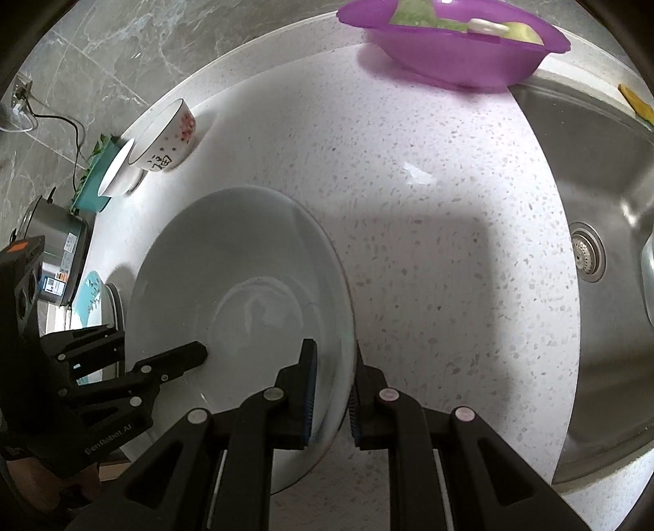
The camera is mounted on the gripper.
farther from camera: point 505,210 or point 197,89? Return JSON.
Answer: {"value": "point 197,89"}
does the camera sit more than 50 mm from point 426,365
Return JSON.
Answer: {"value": true}
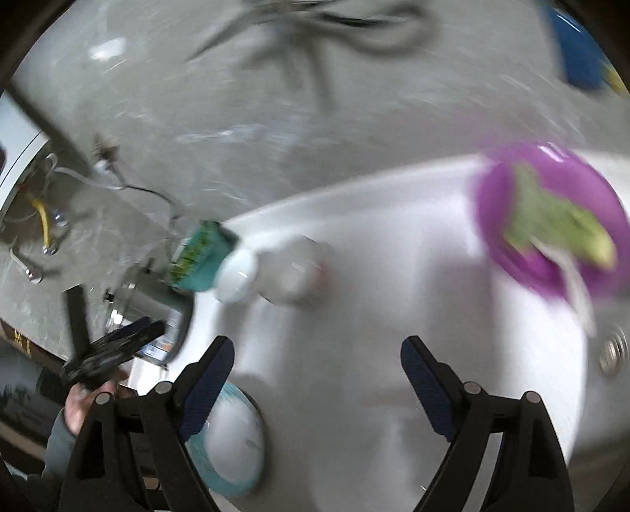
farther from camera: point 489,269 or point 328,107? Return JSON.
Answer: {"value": "point 328,107"}
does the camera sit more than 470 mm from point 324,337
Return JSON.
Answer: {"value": false}
